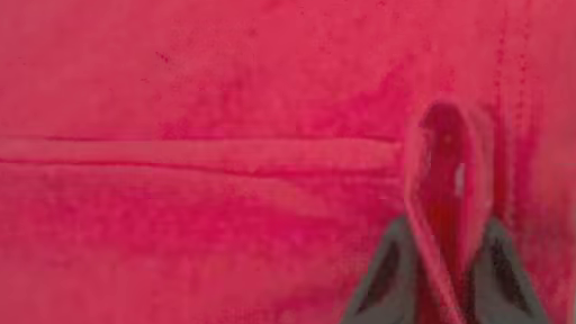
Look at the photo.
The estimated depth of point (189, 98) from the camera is 5 in.
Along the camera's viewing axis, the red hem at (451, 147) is 4 in out.
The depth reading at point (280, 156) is 4 in.
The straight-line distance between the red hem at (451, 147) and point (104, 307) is 3 in.
